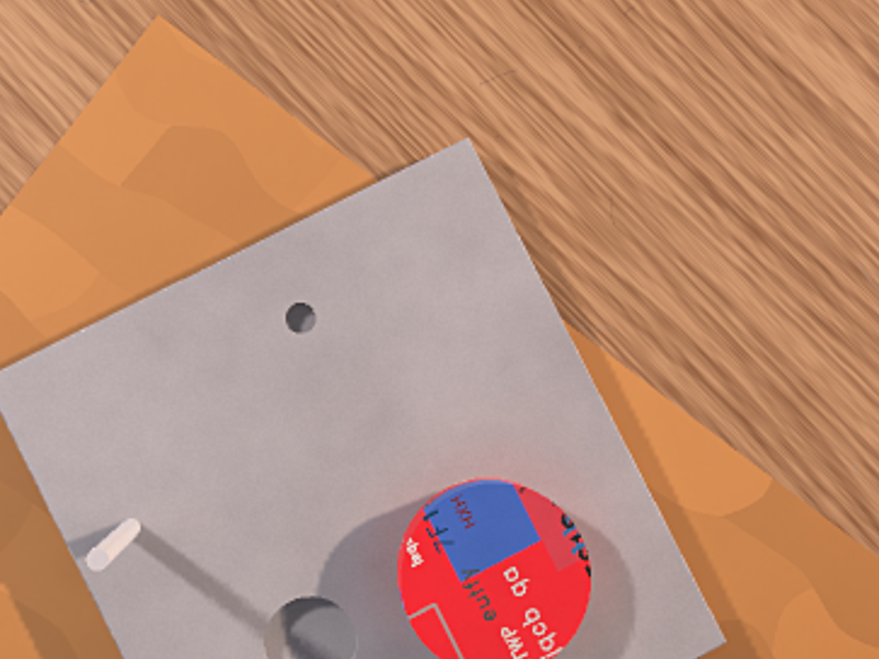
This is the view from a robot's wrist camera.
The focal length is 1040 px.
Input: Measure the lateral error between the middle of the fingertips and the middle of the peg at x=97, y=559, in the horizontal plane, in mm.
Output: 52 mm
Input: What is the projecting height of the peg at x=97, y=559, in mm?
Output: 49 mm
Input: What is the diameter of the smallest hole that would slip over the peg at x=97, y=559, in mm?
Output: 5 mm
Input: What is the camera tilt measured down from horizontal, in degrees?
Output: 82°
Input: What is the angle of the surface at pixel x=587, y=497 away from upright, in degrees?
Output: 90°
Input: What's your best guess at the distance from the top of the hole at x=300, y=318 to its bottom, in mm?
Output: 4 mm
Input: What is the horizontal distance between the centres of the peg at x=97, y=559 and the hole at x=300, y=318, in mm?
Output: 78 mm
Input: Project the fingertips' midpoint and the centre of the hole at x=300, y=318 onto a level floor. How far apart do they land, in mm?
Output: 59 mm
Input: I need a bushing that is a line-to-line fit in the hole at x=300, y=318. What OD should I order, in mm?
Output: 9 mm
